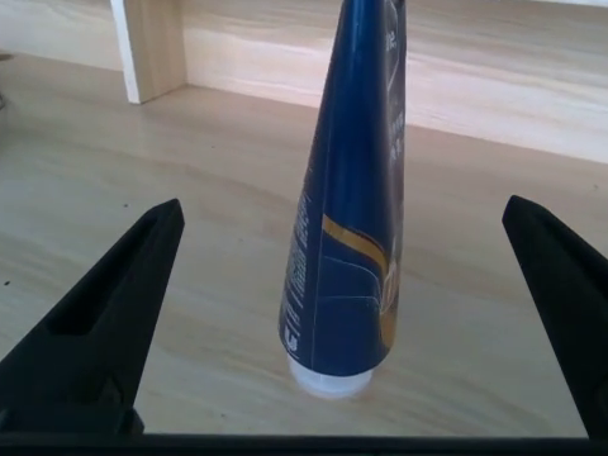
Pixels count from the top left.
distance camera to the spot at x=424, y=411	20 cm.
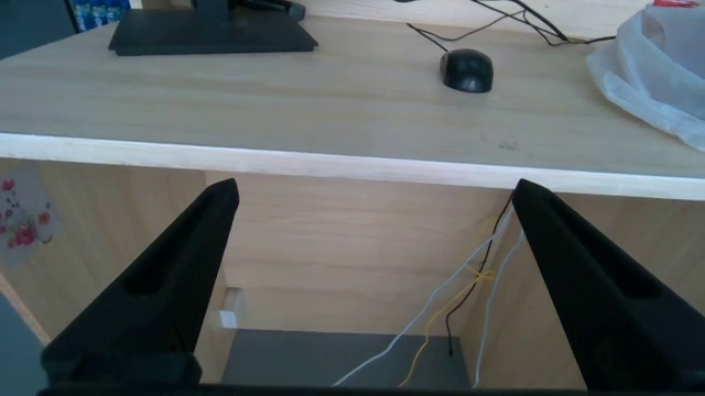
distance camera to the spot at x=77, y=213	41 cm.
